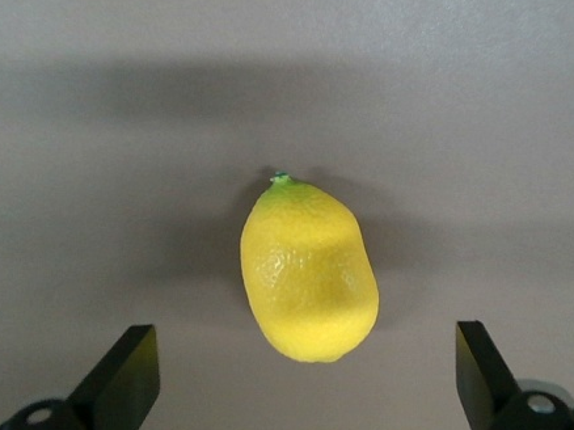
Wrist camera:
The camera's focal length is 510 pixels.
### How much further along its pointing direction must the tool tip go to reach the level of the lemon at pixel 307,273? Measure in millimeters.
57 mm

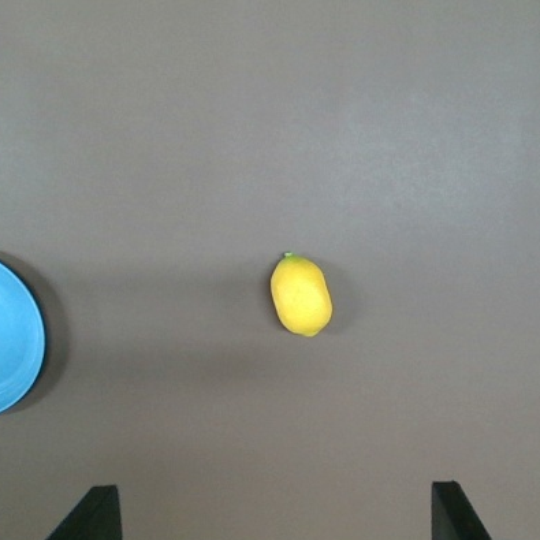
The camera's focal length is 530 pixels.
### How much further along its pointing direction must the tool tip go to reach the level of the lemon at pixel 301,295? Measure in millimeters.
391 mm

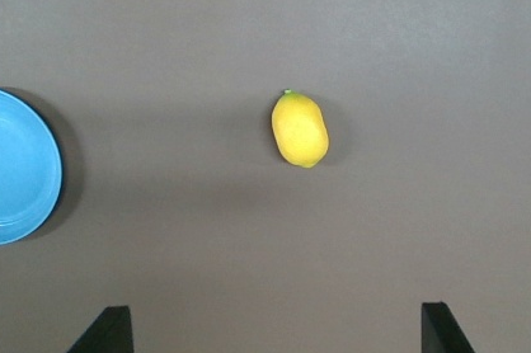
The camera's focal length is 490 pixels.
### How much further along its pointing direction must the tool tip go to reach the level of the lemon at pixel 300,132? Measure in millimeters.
390 mm

